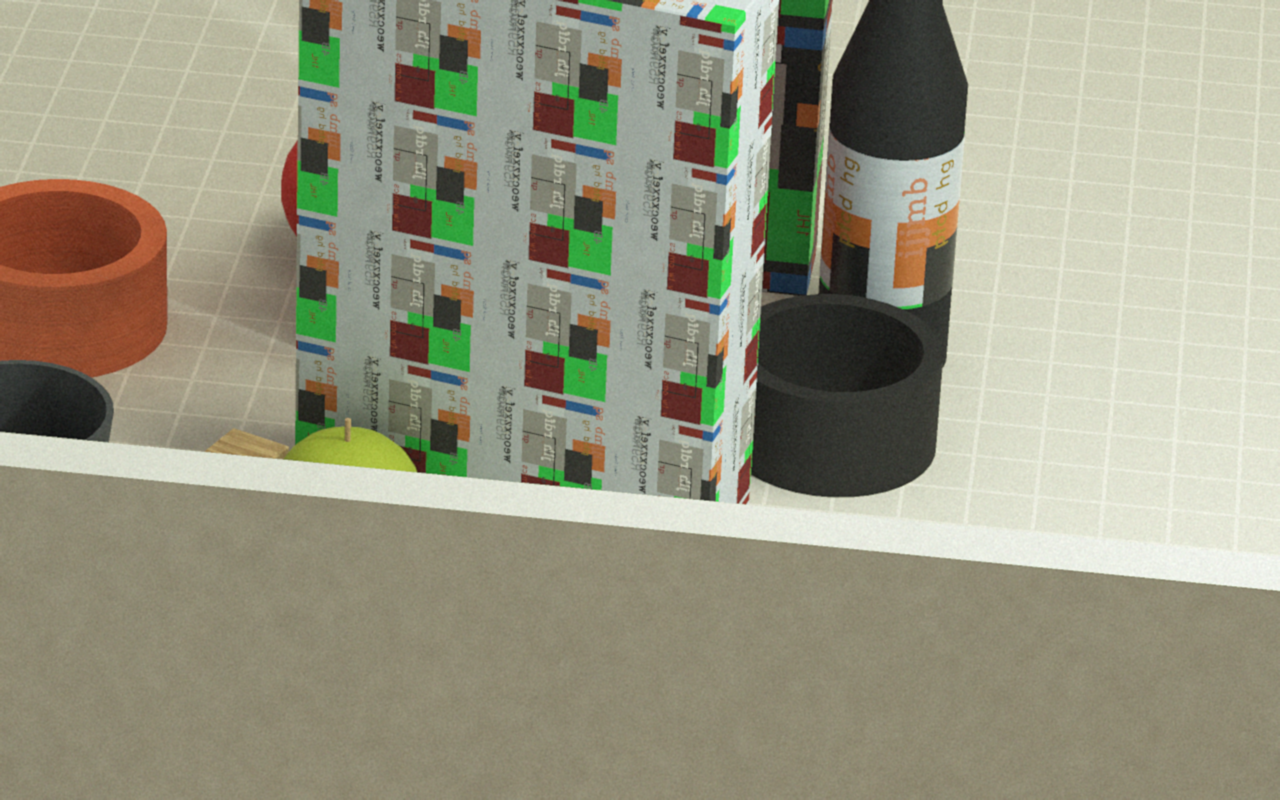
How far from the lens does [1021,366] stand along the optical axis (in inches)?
97.37

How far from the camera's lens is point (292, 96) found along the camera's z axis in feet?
8.754

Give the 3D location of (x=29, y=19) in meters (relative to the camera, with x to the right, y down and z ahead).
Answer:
(-0.304, -0.189, 2.727)

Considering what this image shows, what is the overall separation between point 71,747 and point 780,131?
740 millimetres

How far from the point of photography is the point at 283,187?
2.506 m

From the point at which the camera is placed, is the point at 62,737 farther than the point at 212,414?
No

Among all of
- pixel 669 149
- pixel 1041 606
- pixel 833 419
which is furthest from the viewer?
pixel 833 419

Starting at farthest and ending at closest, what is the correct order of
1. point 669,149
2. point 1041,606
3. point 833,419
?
point 833,419, point 669,149, point 1041,606

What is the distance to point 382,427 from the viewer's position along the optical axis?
2.321m

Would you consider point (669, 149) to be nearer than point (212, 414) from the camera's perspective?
Yes

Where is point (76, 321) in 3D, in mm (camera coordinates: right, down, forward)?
(-248, -35, 2415)

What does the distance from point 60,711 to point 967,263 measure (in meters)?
0.829

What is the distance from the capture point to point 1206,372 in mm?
2475

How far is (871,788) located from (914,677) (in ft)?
0.152

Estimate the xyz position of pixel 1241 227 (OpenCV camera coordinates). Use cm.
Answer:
(28.4, -8.2, 259.3)

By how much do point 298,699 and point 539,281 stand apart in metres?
0.483

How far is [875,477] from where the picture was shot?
237.0cm

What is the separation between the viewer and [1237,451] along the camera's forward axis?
2417 millimetres

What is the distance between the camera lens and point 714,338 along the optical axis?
2.241 metres

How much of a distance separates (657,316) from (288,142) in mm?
430

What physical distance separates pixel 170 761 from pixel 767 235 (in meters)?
0.743

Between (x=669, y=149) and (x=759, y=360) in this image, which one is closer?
(x=669, y=149)

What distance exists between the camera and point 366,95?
224.3cm
